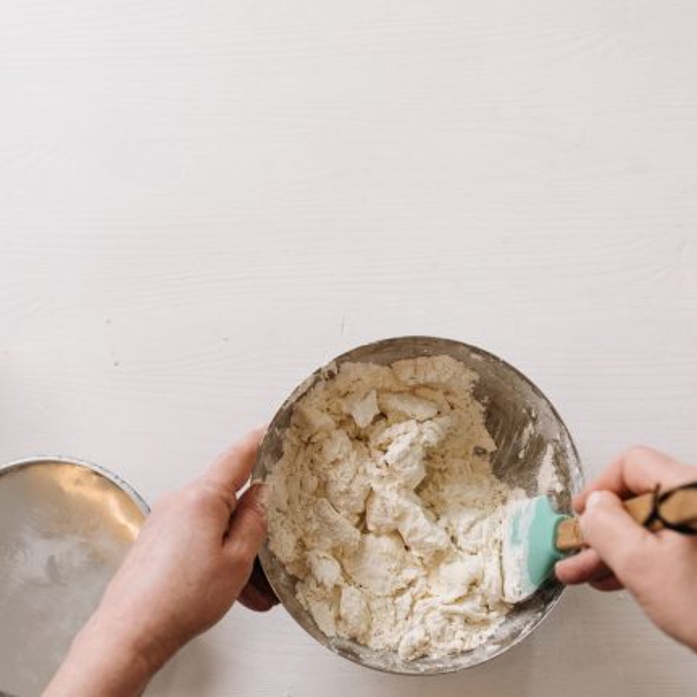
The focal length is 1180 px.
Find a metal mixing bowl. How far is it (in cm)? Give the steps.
Position in the image: (510, 463)
Edge pixels: (368, 667), (504, 363)
Size in the image = sqrt((504 - 368)**2 + (667 - 363)**2) = 333 px
Real size ~ 20.7 cm
Distance = focal length * real size / size in the image = 1180 * 20.7 / 333 = 73.4 cm
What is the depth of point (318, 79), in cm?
83.7
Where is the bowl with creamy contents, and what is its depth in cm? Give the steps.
Position in the image: (409, 502)
Edge pixels: (376, 667), (441, 341)
Size in the image = sqrt((441 - 376)**2 + (667 - 341)**2) = 332 px
Real size ~ 20.9 cm
Distance = focal length * real size / size in the image = 1180 * 20.9 / 332 = 74.3 cm
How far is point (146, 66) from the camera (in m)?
0.845
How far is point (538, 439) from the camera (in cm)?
74.7
